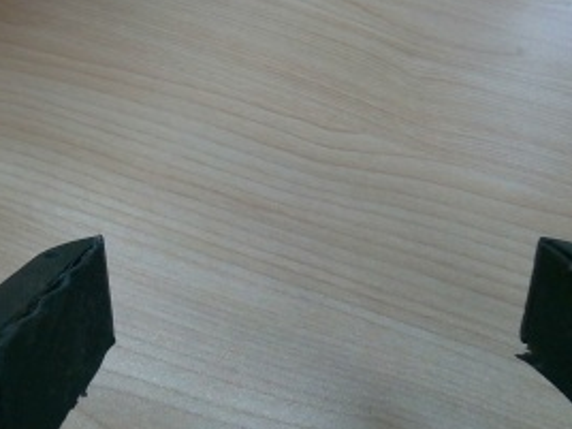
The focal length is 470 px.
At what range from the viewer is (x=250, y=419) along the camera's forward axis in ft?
0.433

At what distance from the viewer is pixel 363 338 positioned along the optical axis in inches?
5.92

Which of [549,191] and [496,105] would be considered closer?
[549,191]

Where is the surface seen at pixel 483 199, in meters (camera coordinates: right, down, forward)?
(0.080, -0.006, 0.190)

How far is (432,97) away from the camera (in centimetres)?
22.2

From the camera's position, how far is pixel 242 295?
0.506 ft

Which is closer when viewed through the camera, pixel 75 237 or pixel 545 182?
pixel 75 237

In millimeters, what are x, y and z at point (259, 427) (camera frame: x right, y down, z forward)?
(-8, 61, 131)

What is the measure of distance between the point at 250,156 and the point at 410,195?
2.59 inches

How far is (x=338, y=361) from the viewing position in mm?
145

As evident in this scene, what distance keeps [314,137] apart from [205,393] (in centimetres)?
11.2

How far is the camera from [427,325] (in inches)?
6.13

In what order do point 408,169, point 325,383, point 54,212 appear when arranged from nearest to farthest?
1. point 325,383
2. point 54,212
3. point 408,169

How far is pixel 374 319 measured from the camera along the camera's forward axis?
155mm

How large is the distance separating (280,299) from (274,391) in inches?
1.18

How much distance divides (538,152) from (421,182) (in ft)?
0.201

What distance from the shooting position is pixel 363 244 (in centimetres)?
17.1

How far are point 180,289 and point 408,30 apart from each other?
185mm

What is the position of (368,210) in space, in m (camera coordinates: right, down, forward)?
(0.032, -0.002, 0.180)

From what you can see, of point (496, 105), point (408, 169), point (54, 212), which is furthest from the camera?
point (496, 105)

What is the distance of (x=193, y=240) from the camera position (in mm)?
164

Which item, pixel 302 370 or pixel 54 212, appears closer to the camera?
pixel 302 370
